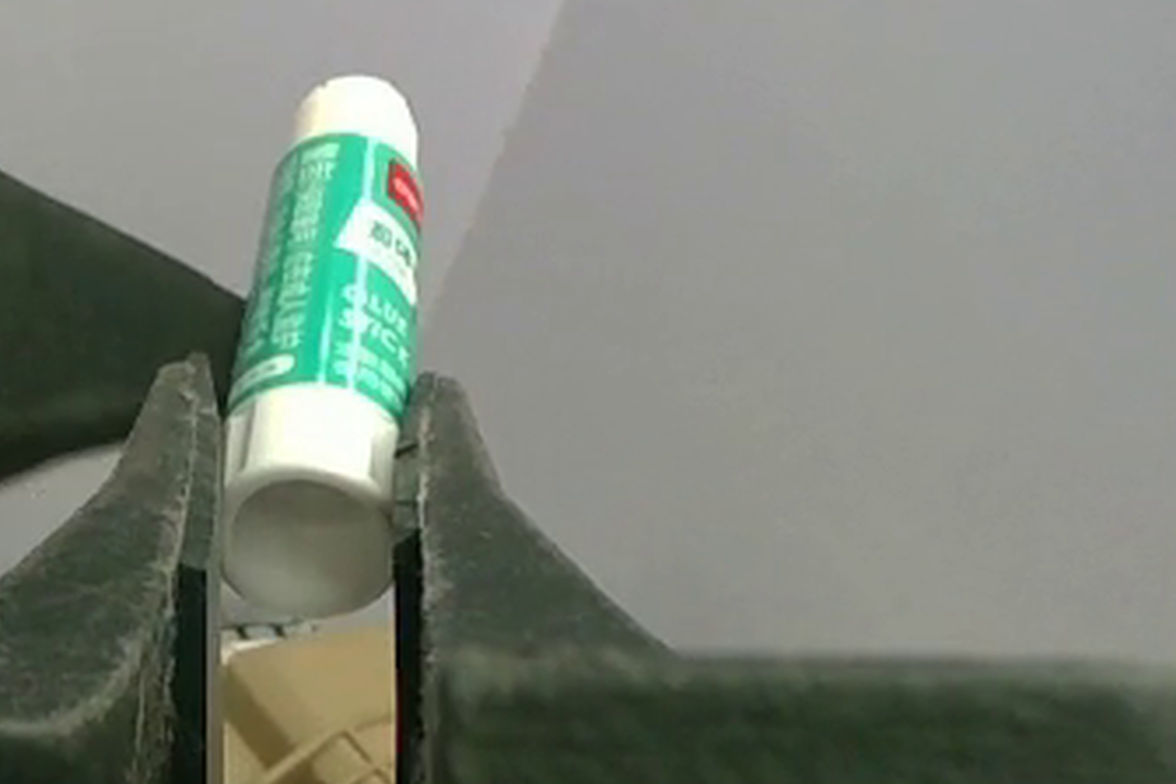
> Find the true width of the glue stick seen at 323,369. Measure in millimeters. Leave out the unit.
17
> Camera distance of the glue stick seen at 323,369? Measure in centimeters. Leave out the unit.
13.0
